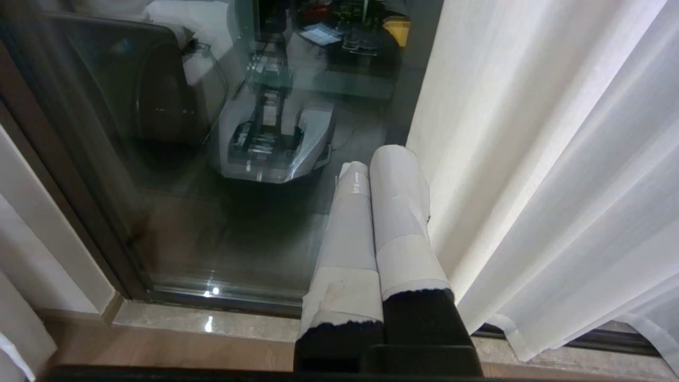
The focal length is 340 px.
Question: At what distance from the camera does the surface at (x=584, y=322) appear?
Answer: 97.5 cm.

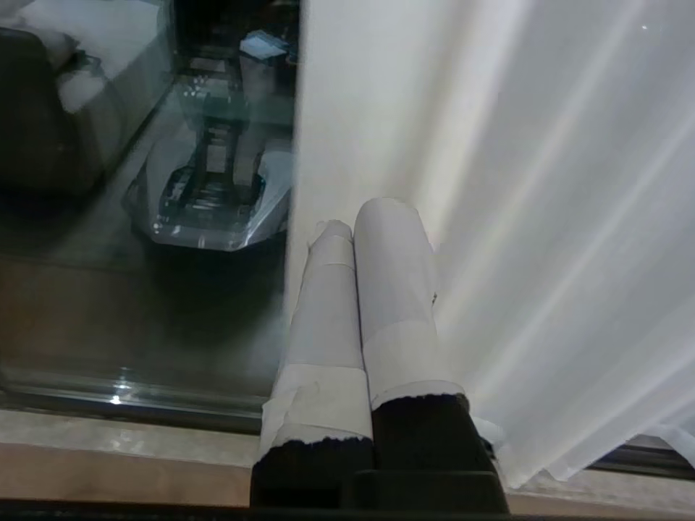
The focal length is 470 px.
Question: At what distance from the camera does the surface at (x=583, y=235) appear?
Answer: 63.4 cm.

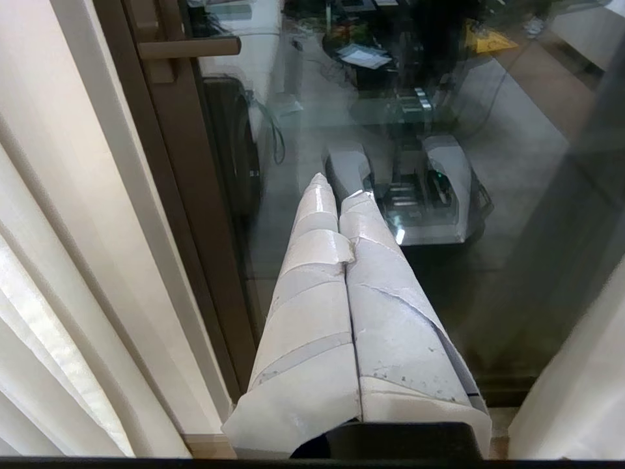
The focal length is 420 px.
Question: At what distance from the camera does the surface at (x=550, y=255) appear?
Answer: 85.1 cm.

